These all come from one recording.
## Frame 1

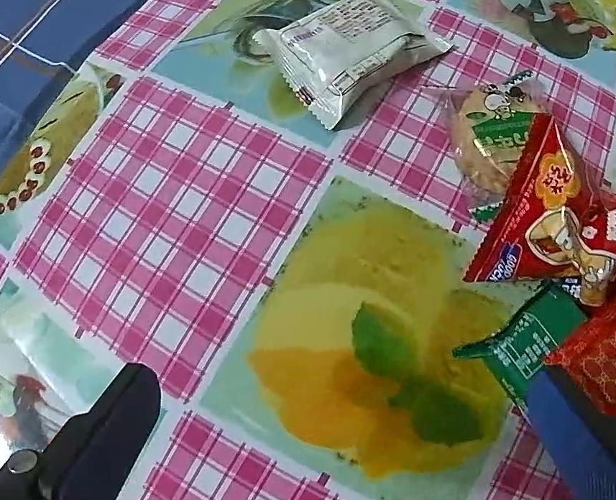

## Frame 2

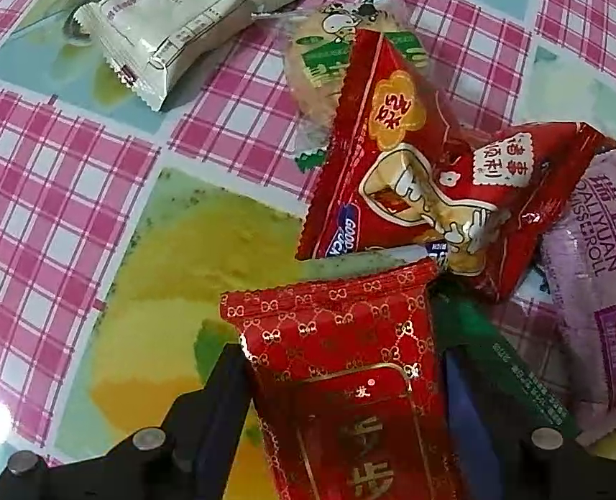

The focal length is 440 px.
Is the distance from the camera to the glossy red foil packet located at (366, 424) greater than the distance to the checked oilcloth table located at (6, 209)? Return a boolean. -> false
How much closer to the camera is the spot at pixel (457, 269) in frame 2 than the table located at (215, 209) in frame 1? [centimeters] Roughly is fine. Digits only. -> 8
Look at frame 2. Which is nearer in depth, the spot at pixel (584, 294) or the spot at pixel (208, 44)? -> spot at pixel (584, 294)
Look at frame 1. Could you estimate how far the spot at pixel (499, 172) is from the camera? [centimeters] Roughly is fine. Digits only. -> 17
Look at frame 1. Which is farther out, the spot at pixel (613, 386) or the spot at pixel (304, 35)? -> spot at pixel (304, 35)
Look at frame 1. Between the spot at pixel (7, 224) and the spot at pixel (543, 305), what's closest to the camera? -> spot at pixel (543, 305)
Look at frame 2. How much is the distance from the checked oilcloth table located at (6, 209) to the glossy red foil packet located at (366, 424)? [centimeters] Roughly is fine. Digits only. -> 16
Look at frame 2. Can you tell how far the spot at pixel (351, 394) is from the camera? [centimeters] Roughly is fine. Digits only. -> 11
